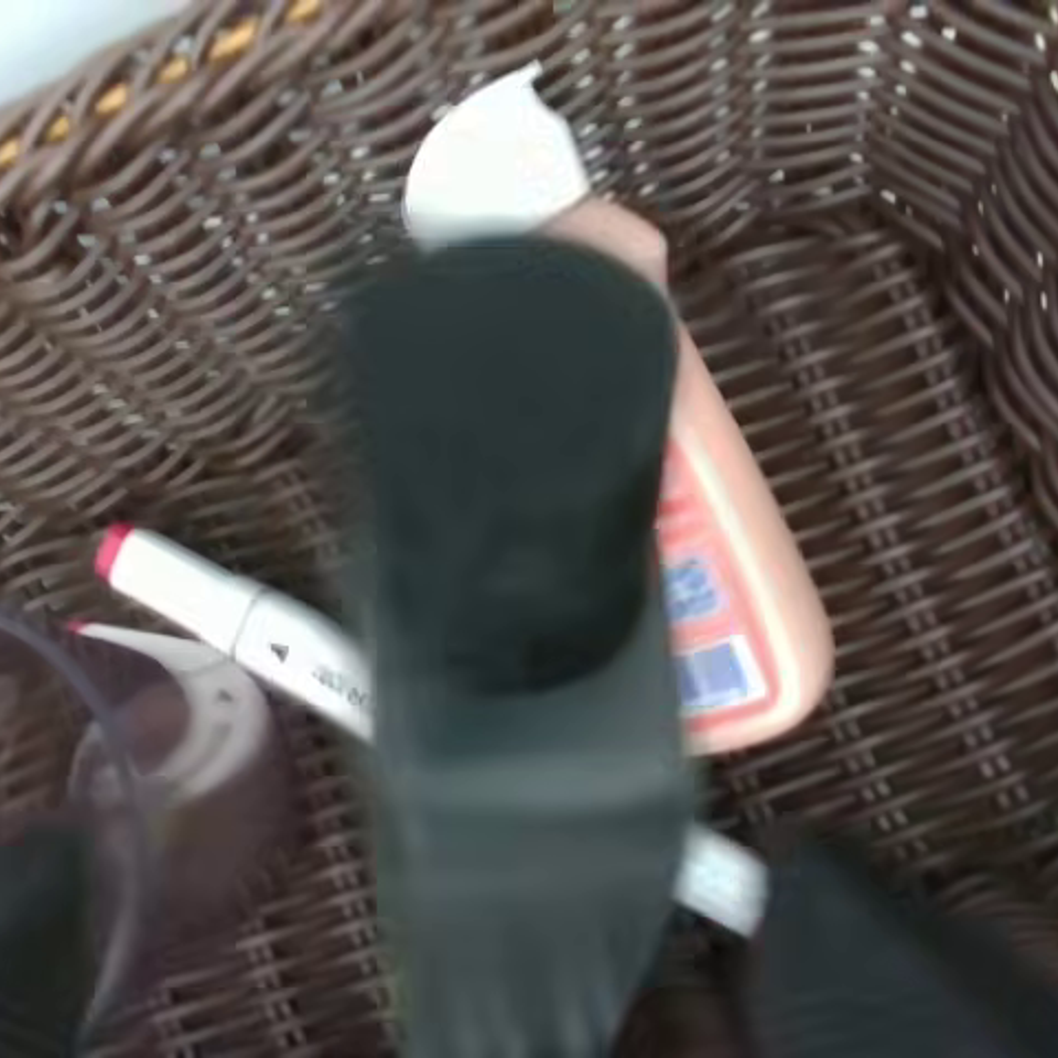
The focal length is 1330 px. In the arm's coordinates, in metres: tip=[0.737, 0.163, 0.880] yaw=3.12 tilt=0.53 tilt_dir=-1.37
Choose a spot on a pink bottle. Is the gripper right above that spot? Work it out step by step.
Pink bottle: at (730, 574)
Going straight down, the gripper lands at: (465, 811)
Gap right in the image ≈ 0.040 m
Gap up in the image ≈ 0.034 m
Image right, in the arm's axes = (cos(yaw), sin(yaw)) = (cos(3.12), sin(3.12)) = (-1.000, 0.022)
Image up, in the arm's axes = (-sin(yaw), cos(yaw)) = (-0.022, -1.000)
Move = gap right × image right + gap up × image up = 0.040 × (-1.000, 0.022) + 0.034 × (-0.022, -1.000) = (-0.041, -0.033) m
Goal = tip + move = (0.737, 0.163) + (-0.041, -0.033) = (0.696, 0.130) m
Distance to move = √((-0.041)² + (-0.033)²) = 0.053 m
Lined up (within 0.02 m)? 0.053 ≥ 0.02, so no
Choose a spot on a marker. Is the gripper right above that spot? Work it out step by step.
Marker: at (234, 620)
Going straight down, the gripper lands at: (465, 811)
Gap right in the image ≈ -0.054 m
Gap up in the image ≈ 0.030 m
Image right, in the arm's axes = (cos(yaw), sin(yaw)) = (cos(3.12), sin(3.12)) = (-1.000, 0.022)
Image up, in the arm's axes = (-sin(yaw), cos(yaw)) = (-0.022, -1.000)
Move = gap right × image right + gap up × image up = -0.054 × (-1.000, 0.022) + 0.030 × (-0.022, -1.000) = (0.053, -0.031) m
Goal = tip + move = (0.737, 0.163) + (0.053, -0.031) = (0.790, 0.132) m
Distance to move = √(0.053² + (-0.031)²) = 0.061 m
Lined up (within 0.02 m)? 0.061 ≥ 0.02, so no
